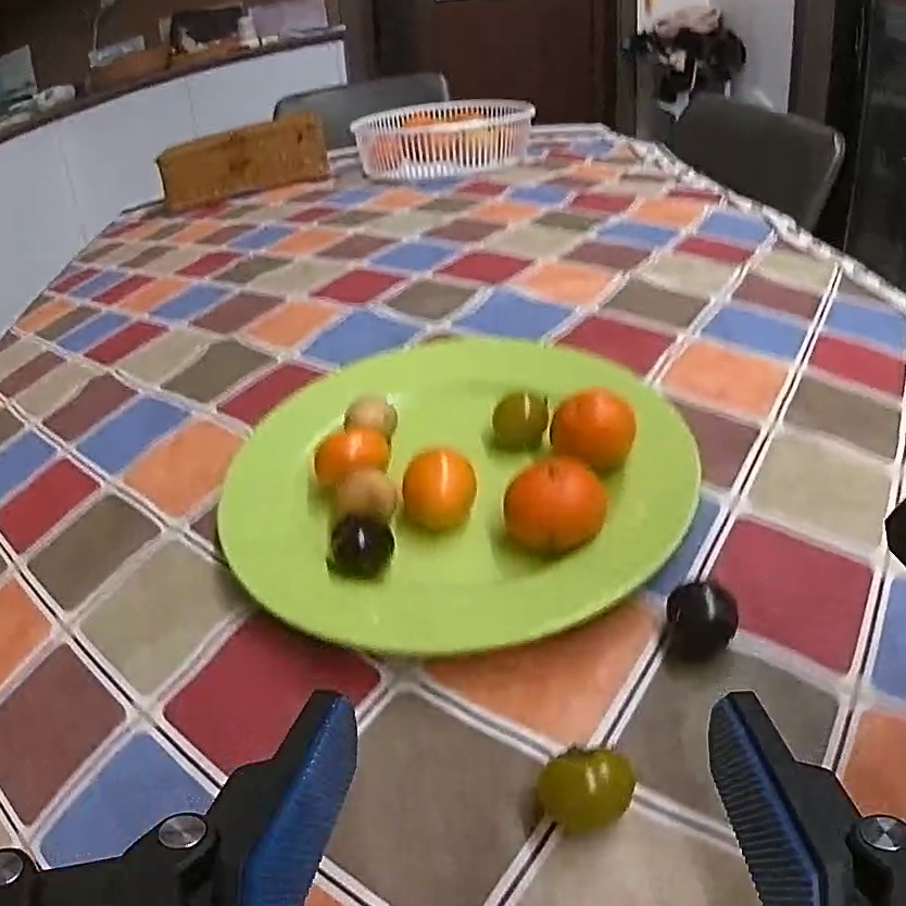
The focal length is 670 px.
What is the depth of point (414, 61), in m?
1.890
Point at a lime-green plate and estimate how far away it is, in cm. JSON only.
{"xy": [454, 598], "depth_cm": 24.9}
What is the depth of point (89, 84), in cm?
138.3
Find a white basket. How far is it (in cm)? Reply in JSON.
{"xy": [443, 136], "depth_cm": 76.4}
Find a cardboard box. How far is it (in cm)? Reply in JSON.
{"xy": [242, 163], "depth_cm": 79.4}
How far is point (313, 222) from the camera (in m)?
0.671
